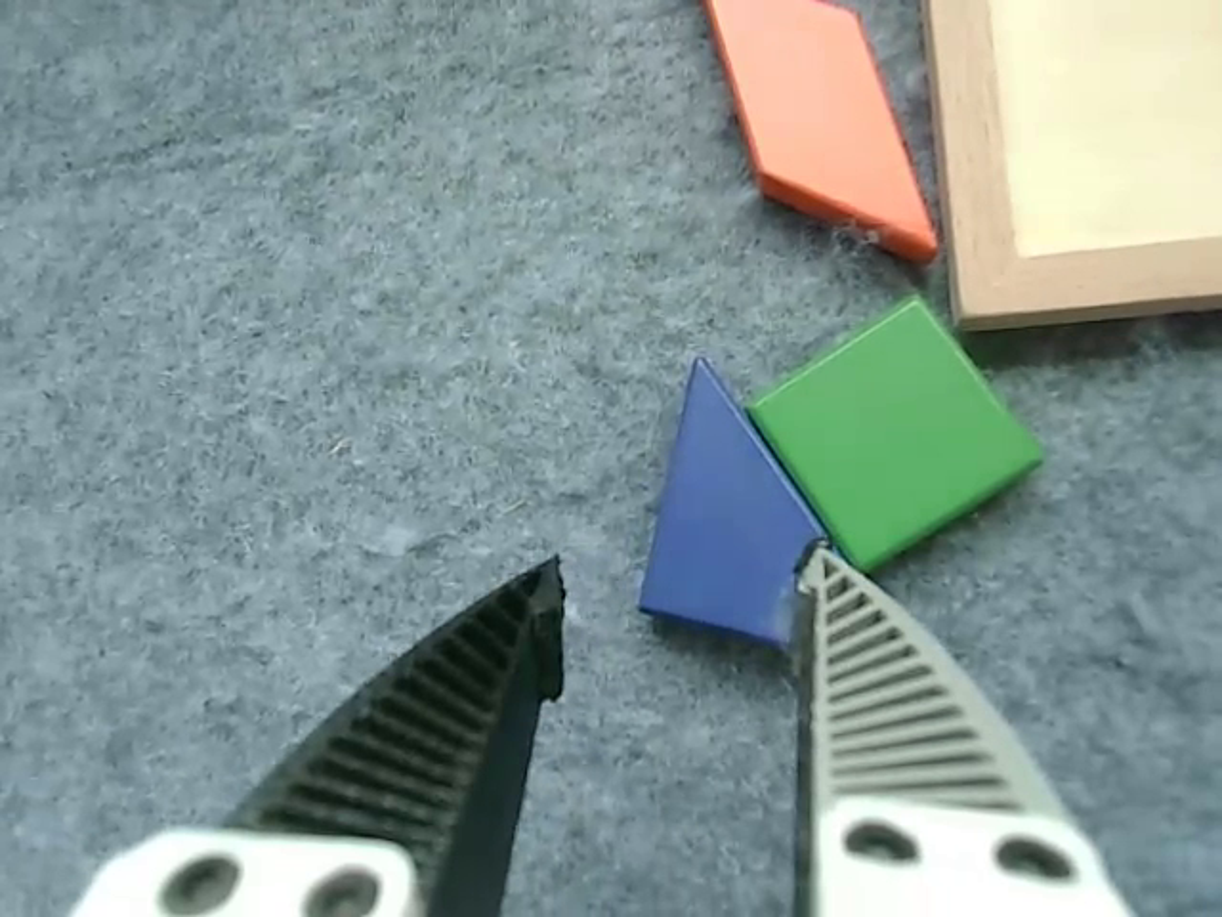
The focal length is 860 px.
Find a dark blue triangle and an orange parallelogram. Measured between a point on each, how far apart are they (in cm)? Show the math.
Dark blue triangle: at (724, 514), depth ≈ 14.7 cm
Orange parallelogram: at (818, 115), depth ≈ 15.5 cm
Difference across the image ≈ 7.3 cm
Depth difference = 15.5 − 14.7 = 0.8 cm
Distance = √(difference across the image² + depth difference²) = √(7.3² + 0.8²) = 7.3 cm
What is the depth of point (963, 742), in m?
0.09
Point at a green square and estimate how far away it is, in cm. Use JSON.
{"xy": [896, 432], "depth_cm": 14.3}
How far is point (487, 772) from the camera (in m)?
0.09
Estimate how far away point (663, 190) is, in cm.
17.1
